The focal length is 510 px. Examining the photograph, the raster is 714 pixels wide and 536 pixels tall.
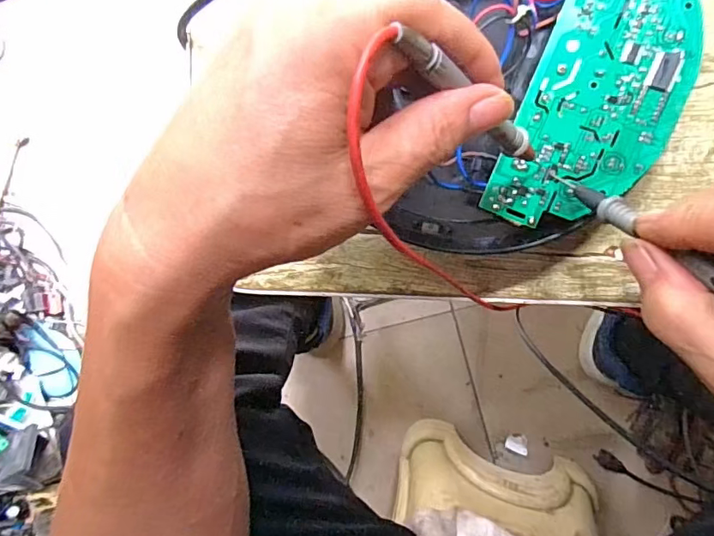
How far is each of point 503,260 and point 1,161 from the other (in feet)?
3.071

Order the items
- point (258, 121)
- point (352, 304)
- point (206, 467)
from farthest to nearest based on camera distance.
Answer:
1. point (352, 304)
2. point (206, 467)
3. point (258, 121)

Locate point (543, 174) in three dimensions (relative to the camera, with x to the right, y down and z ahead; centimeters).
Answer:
(10.0, -5.1, 27.0)

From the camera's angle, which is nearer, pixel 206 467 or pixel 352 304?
pixel 206 467

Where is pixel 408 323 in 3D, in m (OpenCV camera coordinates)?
(0.082, 0.086, 0.812)

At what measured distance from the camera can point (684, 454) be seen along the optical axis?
75.4 centimetres

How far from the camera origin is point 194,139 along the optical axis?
14.8 cm

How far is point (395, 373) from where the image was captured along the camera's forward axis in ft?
2.706

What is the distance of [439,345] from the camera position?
81.1 centimetres

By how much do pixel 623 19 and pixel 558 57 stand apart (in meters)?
0.036

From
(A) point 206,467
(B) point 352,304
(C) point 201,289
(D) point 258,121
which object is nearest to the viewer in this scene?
(D) point 258,121

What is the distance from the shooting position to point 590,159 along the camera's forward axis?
264 mm

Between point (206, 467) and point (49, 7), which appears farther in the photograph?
point (49, 7)

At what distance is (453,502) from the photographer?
0.655 metres

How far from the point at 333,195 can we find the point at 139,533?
0.549 feet

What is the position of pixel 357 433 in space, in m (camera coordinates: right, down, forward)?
(0.001, 0.268, 0.847)

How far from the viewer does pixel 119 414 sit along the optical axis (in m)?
0.185

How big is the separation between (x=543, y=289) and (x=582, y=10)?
0.516 feet

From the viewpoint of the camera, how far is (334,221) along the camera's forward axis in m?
0.163

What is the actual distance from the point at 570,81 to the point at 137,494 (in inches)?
11.01

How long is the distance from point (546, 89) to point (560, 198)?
59mm

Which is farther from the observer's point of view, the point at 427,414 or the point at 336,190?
the point at 427,414

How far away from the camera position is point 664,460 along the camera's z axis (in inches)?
30.11
